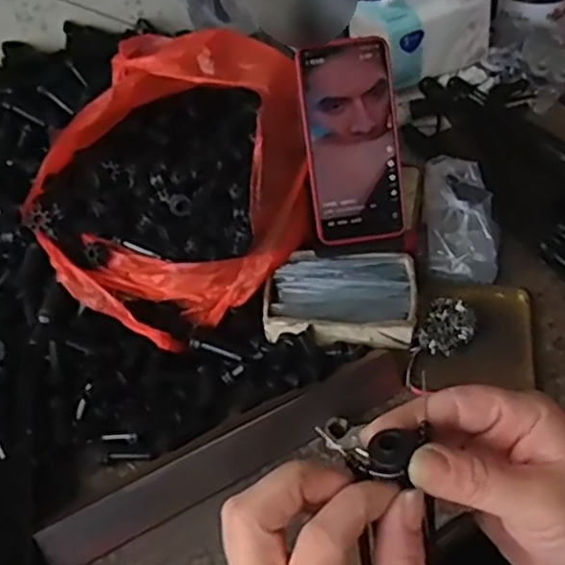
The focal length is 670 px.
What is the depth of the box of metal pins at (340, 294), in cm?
58.3
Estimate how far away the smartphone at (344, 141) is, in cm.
56.0
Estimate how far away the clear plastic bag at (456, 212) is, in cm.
62.3
